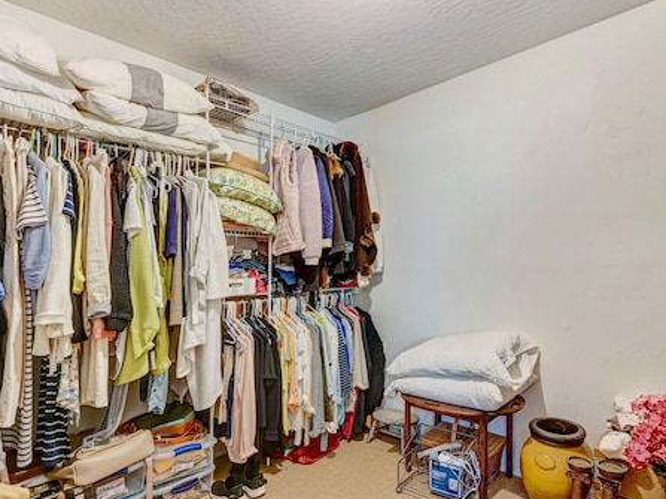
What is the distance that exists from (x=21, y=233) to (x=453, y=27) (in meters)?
2.17

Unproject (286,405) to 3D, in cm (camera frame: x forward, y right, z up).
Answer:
(234, -26, -91)

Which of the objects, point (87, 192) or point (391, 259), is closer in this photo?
point (87, 192)

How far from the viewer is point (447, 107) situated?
265 cm

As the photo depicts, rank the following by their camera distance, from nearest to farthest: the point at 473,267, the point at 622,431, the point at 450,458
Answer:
the point at 622,431 → the point at 450,458 → the point at 473,267

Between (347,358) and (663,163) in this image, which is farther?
(347,358)

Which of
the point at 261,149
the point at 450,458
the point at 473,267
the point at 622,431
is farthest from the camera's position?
the point at 261,149

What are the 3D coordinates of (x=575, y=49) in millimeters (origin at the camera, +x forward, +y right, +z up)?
(2054, 1312, 1074)

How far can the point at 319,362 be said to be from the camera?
255cm

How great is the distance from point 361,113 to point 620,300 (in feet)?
7.36

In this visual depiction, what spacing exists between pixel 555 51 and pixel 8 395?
3.01m

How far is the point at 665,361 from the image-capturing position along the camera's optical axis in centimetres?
175

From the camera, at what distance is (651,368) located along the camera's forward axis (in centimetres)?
179

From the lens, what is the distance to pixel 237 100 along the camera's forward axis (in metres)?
2.58

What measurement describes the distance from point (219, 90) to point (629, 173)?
7.58 ft

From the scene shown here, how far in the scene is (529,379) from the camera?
6.99ft

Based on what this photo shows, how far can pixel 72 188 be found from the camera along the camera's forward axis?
70.3 inches

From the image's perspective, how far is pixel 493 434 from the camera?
234 centimetres

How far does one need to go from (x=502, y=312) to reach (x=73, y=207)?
2272 millimetres

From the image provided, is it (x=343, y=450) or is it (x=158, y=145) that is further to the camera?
(x=343, y=450)

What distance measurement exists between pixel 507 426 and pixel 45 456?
7.53 ft

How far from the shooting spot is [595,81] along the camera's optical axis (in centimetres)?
199

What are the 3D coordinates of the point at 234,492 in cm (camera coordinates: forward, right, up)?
(212, -50, -126)
